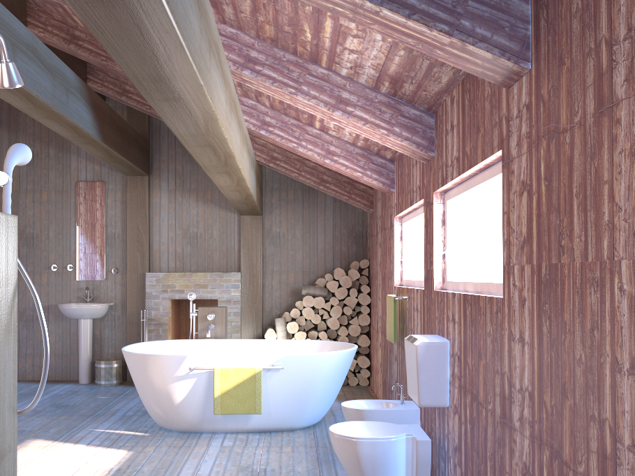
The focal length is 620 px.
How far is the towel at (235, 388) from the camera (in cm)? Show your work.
Edge pixels: (214, 390), (262, 390)
Real size: about 36.6 cm
Size in pixels = 262 - 214 = 48 px
Depth = focal length * real size / size in pixels = 620 * 36.6 / 48 = 472.8 cm
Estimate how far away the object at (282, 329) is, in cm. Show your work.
Edge pixels: (280, 317), (282, 339)
Real size: about 24.9 cm
Size in pixels = sqrt((282 - 280)^2 + (339 - 317)^2) = 22 px
Depth = focal length * real size / size in pixels = 620 * 24.9 / 22 = 701.7 cm
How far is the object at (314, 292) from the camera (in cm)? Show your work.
Edge pixels: (302, 289), (330, 293)
Real size: about 32.5 cm
Size in pixels = sqrt((330 - 302)^2 + (293 - 289)^2) = 28 px
Depth = focal length * real size / size in pixels = 620 * 32.5 / 28 = 719.6 cm
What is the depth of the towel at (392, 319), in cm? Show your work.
Edge pixels: (391, 294), (391, 342)
Real size: about 37.6 cm
Size in pixels = 342 - 294 = 48 px
Depth = focal length * real size / size in pixels = 620 * 37.6 / 48 = 485.7 cm
